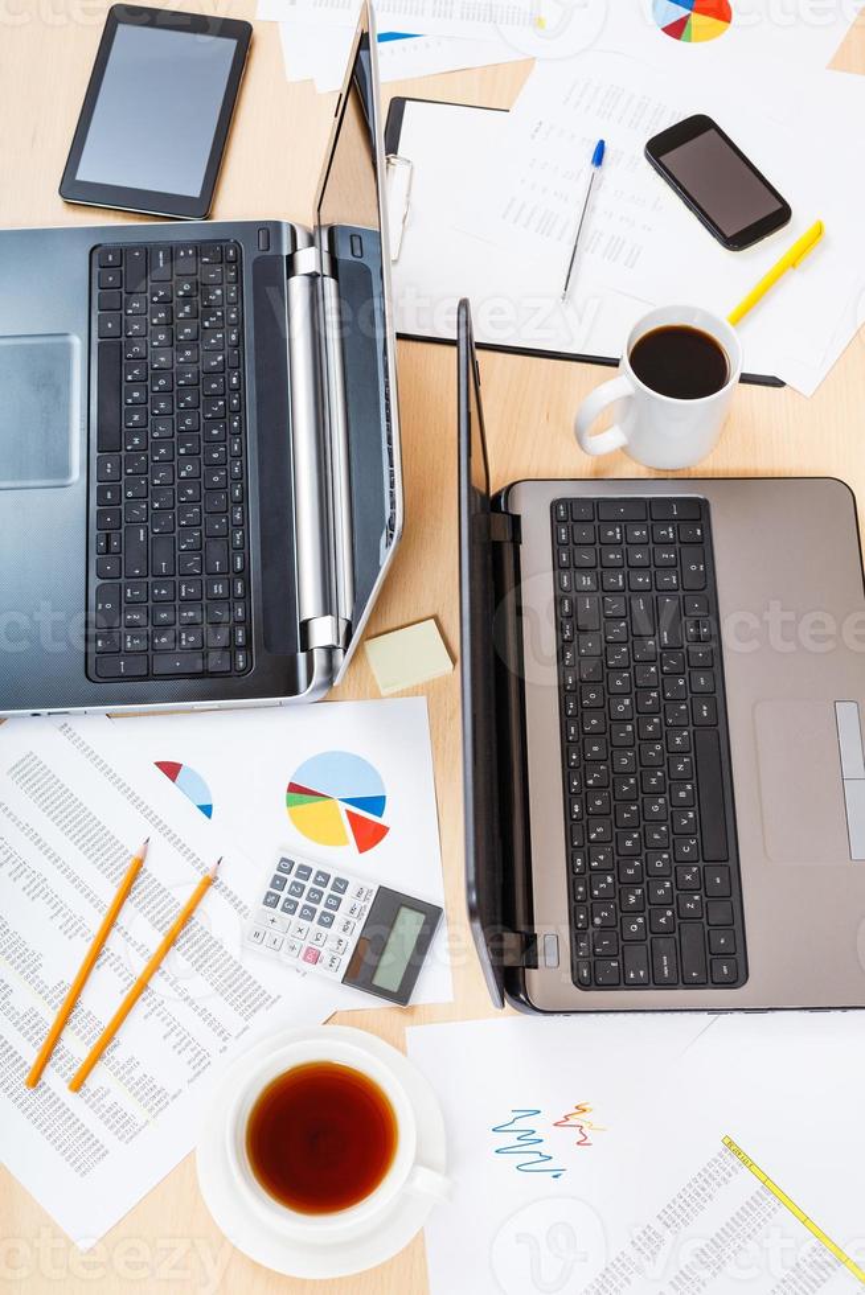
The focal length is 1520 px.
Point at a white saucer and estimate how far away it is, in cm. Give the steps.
Pixel: (270, 1234)
Opposite edges: (214, 1216), (442, 1126)
Apparent size = √((442 − 214)² + (1216 − 1126)²) = 245 px
Actual size ≈ 15.2 cm
Distance from the camera = focal length × actual size / apparent size = 1520 × 15.2 / 245 = 94.3 cm
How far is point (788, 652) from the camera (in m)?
1.04
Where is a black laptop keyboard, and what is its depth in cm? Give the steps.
Pixel: (647, 748)
Opposite edges: (631, 498), (663, 986)
Apparent size = √((663 − 631)² + (986 − 498)²) = 489 px
Actual size ≈ 33.0 cm
Distance from the camera = focal length × actual size / apparent size = 1520 × 33.0 / 489 = 102.6 cm
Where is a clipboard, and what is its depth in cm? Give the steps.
Pixel: (401, 218)
Opposite edges: (385, 151), (782, 385)
Apparent size = √((782 − 385)² + (385 − 151)²) = 461 px
Actual size ≈ 34.9 cm
Distance from the camera = focal length × actual size / apparent size = 1520 × 34.9 / 461 = 115.1 cm
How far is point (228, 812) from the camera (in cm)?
104.3
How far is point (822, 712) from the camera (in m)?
1.03
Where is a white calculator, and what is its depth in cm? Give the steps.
Pixel: (343, 928)
Opposite edges: (261, 899), (425, 956)
Apparent size = √((425 − 261)² + (956 − 899)²) = 174 px
Actual size ≈ 11.6 cm
Distance from the camera = focal length × actual size / apparent size = 1520 × 11.6 / 174 = 101.3 cm
